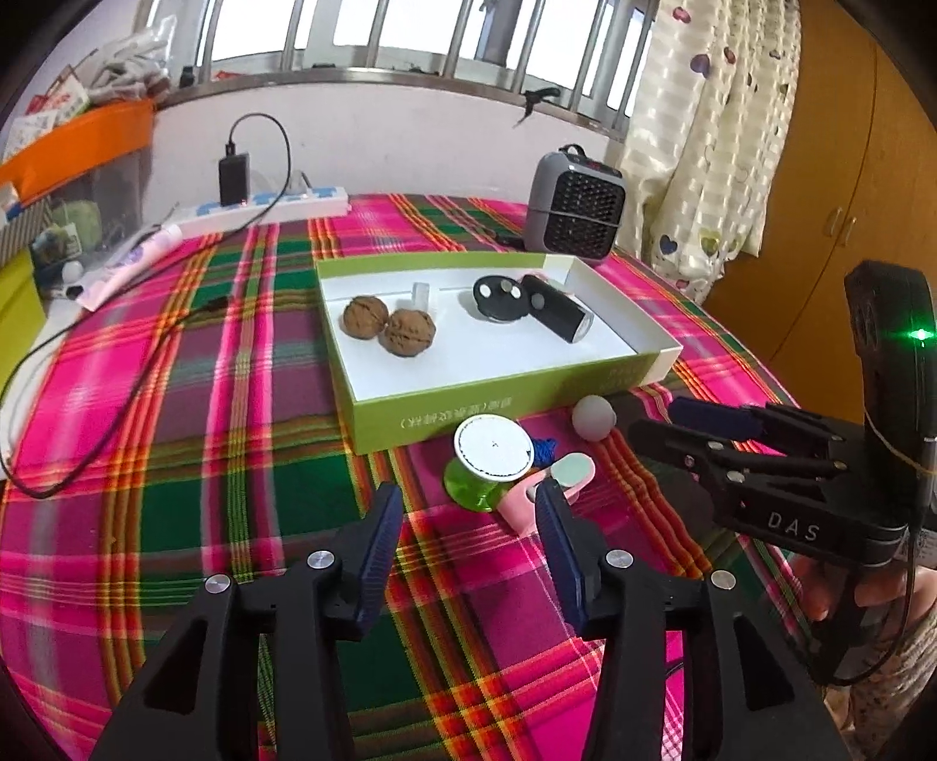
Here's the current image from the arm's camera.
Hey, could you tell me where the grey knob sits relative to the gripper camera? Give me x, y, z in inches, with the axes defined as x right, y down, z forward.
(2.7, 0.4, 7.5)

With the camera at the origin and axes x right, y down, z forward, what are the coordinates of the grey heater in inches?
(4.5, -8.3, 13.3)

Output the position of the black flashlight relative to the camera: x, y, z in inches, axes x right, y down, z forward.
(2.7, -2.8, 10.6)

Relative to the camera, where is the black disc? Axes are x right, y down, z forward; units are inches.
(0.9, -3.0, 10.5)

